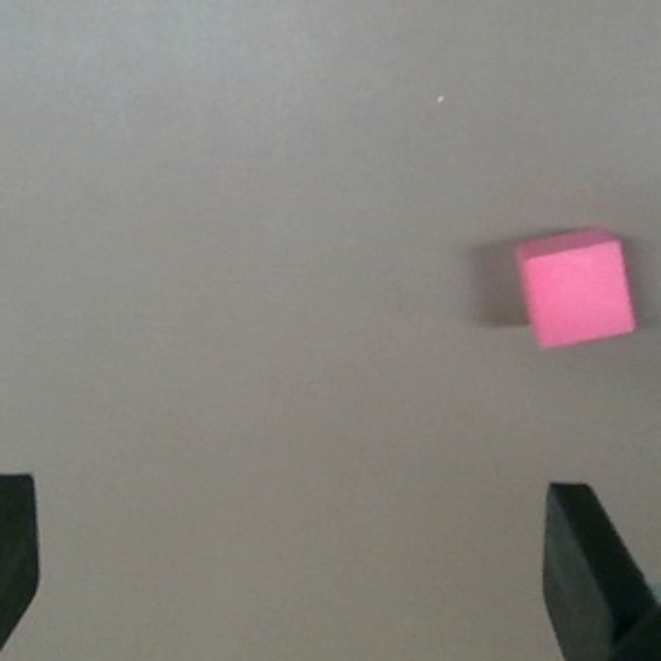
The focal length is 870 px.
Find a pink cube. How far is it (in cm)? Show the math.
Location: (575, 273)
Endpoints: (524, 298), (625, 277)
Span in pixels = sqrt((625 - 524)**2 + (298 - 277)**2) = 103 px
Actual span ~ 6.3 cm
Distance = focal length * actual span / span in pixels = 870 * 6.3 / 103 = 53.2 cm
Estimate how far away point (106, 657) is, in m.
0.67
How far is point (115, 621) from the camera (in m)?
0.67
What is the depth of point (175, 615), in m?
0.66
